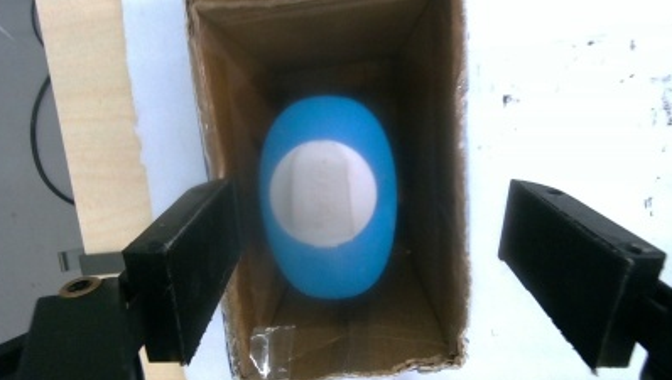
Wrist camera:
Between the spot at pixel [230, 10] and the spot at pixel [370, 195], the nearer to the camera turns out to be the spot at pixel [370, 195].
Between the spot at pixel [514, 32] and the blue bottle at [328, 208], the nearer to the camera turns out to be the blue bottle at [328, 208].
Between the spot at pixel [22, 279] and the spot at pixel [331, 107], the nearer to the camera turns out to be the spot at pixel [331, 107].
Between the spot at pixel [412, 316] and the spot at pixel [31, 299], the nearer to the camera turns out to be the spot at pixel [412, 316].
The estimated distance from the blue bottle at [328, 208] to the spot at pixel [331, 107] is 1.6 inches.
